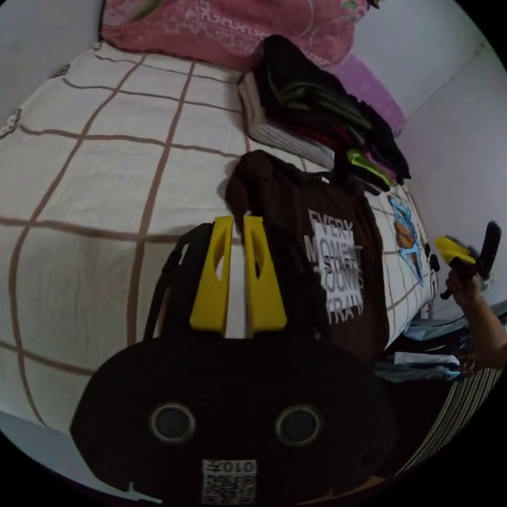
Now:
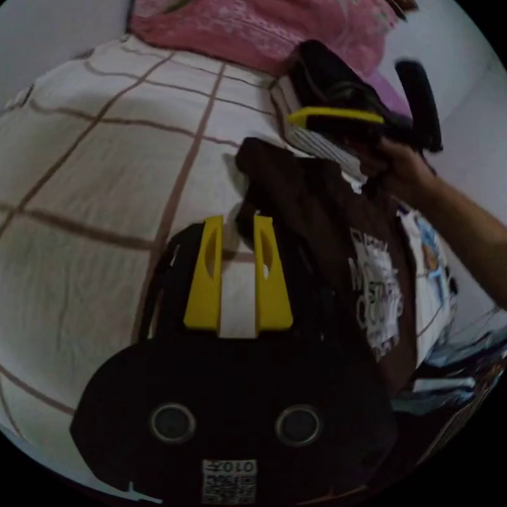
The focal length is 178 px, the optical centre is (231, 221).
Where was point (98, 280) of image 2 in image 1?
[102, 266]
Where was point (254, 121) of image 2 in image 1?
[219, 121]
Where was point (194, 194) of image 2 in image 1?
[166, 195]
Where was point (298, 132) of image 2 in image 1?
[259, 129]
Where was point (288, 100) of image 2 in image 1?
[251, 97]
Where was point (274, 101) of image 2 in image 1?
[241, 97]
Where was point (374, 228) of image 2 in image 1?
[338, 209]
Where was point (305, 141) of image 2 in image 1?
[266, 136]
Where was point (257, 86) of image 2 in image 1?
[225, 82]
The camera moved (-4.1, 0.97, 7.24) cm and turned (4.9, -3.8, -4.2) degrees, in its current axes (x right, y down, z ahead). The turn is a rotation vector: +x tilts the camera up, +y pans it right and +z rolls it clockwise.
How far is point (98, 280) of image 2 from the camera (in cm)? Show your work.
Same point in image 1: (102, 266)
Lens distortion: too large to triangulate
Estimated depth ≈ 14.9 cm
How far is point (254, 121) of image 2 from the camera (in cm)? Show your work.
Same point in image 1: (219, 121)
Lens distortion: too large to triangulate
Estimated depth ≈ 40.4 cm
